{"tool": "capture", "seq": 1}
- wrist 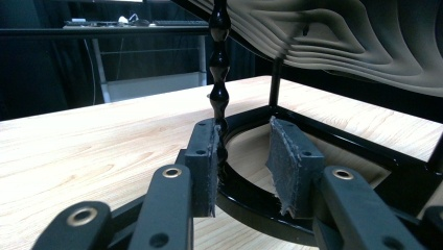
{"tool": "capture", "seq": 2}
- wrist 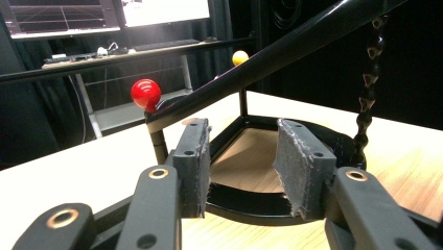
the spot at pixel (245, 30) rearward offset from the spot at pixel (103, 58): 33.3 centimeters
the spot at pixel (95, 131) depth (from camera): 153.6 centimeters
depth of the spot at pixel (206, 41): 148.6 centimeters
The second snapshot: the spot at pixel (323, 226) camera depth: 23.2 centimeters
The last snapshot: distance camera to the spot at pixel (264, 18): 139.2 centimeters
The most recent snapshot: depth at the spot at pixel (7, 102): 127.7 centimeters
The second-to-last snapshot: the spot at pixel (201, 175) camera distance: 7.6 centimeters
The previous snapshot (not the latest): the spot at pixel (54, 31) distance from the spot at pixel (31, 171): 83.3 centimeters
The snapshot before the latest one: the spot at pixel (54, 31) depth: 86.0 centimeters
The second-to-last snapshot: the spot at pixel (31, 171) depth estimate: 26.9 centimeters
